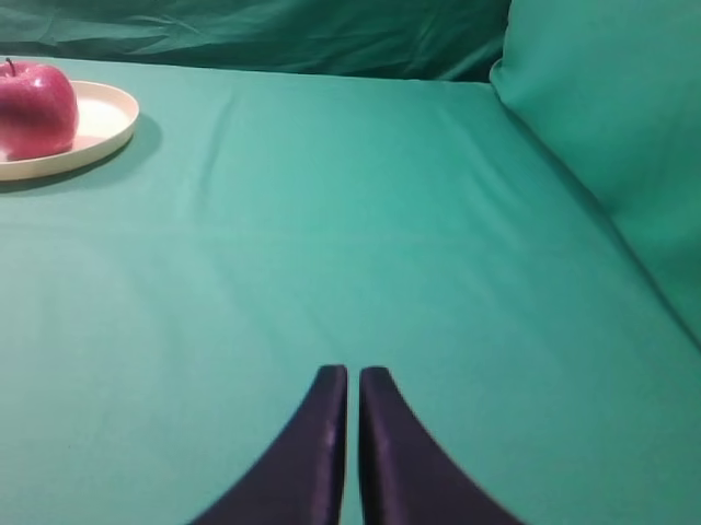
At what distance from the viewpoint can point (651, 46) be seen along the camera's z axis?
1.188 ft

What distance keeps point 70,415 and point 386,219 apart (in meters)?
0.247

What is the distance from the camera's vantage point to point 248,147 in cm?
50.2

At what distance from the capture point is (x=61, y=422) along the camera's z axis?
0.262 meters

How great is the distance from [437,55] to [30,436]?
0.613 m

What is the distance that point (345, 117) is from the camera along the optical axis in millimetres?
567

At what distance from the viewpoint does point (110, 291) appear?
1.107ft

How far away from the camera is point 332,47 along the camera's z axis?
2.256 feet

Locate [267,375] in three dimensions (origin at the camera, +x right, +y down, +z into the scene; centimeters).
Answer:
(-4.4, 6.6, 29.0)

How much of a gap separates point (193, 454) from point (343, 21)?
1.865 feet

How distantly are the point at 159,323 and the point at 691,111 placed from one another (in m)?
0.339

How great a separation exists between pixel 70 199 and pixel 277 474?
0.404 meters

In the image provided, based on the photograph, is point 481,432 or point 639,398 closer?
point 481,432

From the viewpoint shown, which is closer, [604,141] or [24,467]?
[24,467]

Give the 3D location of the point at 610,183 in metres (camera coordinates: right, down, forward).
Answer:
(0.195, -0.053, 0.407)

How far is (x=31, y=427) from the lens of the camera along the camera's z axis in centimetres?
26.0

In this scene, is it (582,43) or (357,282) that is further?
(582,43)

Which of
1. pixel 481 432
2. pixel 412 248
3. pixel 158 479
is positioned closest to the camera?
pixel 158 479

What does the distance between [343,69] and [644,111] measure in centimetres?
42.0

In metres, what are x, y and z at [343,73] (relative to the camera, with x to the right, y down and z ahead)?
(-0.008, -0.235, 0.706)

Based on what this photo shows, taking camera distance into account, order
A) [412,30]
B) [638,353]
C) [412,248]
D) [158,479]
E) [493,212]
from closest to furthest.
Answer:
[158,479]
[638,353]
[412,248]
[493,212]
[412,30]

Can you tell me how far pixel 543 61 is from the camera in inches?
20.69

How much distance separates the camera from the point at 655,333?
33.1 centimetres
